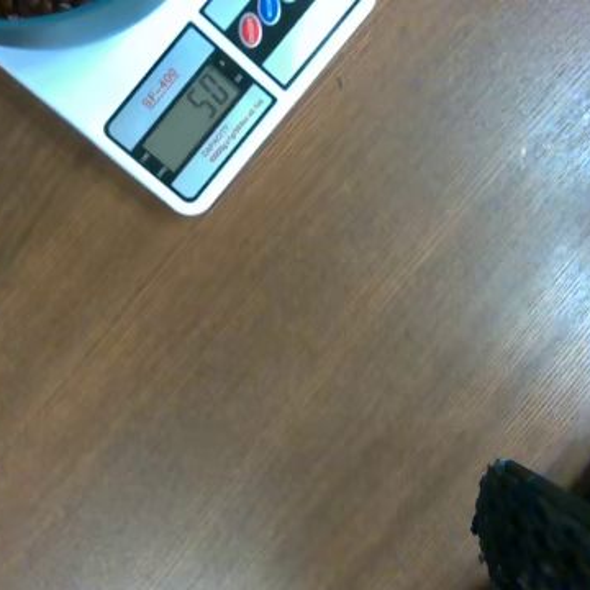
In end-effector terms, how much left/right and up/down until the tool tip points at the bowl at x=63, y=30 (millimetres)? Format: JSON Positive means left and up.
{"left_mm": 66, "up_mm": 74}
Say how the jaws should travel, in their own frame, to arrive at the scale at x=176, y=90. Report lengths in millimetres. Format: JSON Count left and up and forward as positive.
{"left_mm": 31, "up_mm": 48, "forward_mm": 203}
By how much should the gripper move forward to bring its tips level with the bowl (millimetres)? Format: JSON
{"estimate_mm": 152}
